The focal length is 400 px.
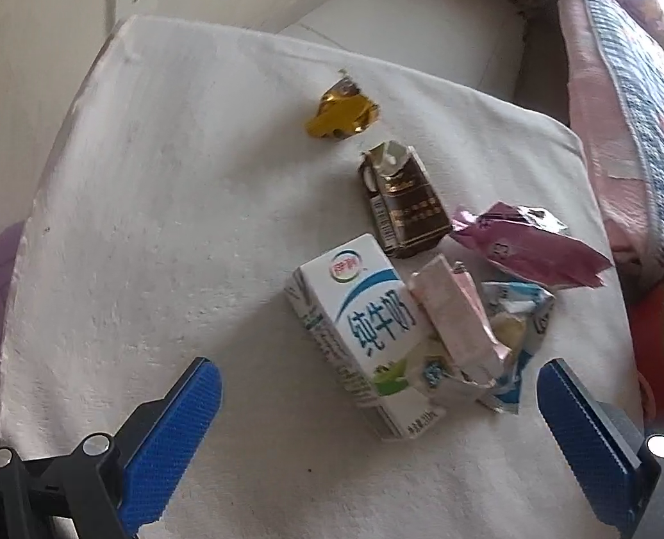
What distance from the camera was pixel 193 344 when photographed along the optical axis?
208 mm

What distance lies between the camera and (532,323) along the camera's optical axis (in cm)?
23.6

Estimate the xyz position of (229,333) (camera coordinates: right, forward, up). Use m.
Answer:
(-0.059, 0.217, -0.036)

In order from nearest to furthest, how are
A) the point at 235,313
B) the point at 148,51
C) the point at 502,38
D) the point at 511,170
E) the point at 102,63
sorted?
the point at 235,313 < the point at 102,63 < the point at 148,51 < the point at 511,170 < the point at 502,38

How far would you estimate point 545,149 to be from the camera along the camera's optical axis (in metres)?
0.385

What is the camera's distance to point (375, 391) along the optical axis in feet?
0.631

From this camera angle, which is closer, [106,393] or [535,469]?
[106,393]

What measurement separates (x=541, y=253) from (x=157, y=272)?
10.39 inches

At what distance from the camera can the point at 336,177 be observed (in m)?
0.280

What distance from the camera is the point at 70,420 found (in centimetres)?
16.6

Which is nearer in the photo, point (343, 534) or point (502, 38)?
point (343, 534)

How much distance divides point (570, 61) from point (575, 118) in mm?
285

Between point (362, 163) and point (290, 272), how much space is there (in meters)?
0.098

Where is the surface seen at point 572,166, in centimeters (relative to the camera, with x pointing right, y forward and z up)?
(28.4, 39.7, 12.2)

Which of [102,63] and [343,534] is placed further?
[102,63]

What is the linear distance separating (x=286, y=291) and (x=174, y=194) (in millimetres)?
95

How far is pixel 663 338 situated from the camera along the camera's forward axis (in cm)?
29.0

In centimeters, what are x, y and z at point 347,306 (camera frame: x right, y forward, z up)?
(0.8, 20.4, -1.9)

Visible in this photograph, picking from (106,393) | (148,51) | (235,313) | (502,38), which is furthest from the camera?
(502,38)

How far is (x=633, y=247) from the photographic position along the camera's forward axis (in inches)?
14.47

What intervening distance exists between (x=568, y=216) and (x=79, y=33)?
0.650m

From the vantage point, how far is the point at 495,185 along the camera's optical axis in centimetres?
33.6

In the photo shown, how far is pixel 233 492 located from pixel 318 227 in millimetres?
173
